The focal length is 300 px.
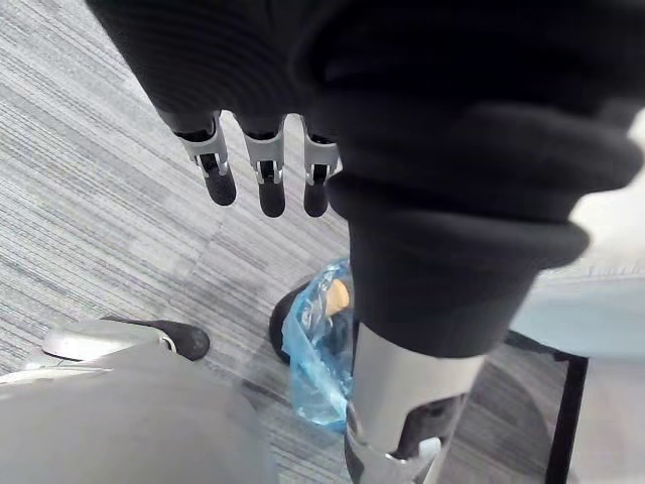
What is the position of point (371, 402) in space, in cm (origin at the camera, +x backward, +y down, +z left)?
(-8.6, 4.3, -1.2)

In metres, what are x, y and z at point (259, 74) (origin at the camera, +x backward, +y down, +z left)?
(-0.070, -0.041, 0.016)

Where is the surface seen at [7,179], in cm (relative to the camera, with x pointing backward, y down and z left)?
(-46.4, -11.1, 49.9)

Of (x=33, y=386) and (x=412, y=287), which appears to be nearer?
(x=412, y=287)

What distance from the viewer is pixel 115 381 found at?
189 millimetres

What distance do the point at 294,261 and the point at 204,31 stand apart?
576 millimetres

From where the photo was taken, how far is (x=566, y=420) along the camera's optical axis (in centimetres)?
86.7

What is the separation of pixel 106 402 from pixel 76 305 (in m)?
0.422

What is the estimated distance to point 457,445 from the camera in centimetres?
71.1

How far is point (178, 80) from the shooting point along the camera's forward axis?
0.080 metres

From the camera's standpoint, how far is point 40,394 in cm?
15.9

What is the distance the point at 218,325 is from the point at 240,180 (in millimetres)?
283

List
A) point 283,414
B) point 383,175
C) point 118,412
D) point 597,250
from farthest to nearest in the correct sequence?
1. point 283,414
2. point 597,250
3. point 118,412
4. point 383,175

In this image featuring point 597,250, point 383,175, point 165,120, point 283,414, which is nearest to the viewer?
point 383,175

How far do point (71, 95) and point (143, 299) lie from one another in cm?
36.9

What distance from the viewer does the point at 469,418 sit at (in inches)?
29.16

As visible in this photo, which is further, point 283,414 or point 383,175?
point 283,414

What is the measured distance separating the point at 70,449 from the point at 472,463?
2.820 ft

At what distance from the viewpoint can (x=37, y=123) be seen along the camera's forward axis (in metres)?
0.489

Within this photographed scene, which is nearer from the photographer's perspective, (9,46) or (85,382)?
(85,382)

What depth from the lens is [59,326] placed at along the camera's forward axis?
1.536 feet

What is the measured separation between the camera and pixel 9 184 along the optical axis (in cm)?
46.5

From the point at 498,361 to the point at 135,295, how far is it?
86.5cm
